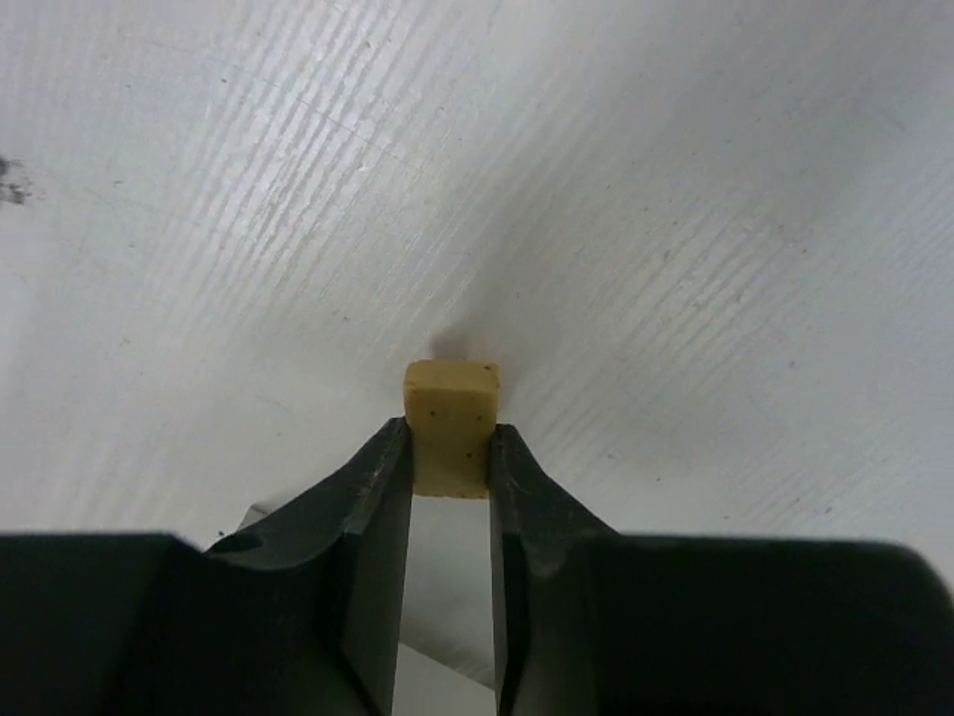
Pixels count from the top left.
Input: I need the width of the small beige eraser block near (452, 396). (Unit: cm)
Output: Measured across, the small beige eraser block near (452, 396) comes to 1.9 centimeters.
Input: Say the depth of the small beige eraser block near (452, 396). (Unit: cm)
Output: From the viewpoint of this photo, the small beige eraser block near (452, 396) is 13.1 centimeters away.
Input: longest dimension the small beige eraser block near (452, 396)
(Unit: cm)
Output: The estimated length of the small beige eraser block near (452, 396) is 3.3 centimeters.
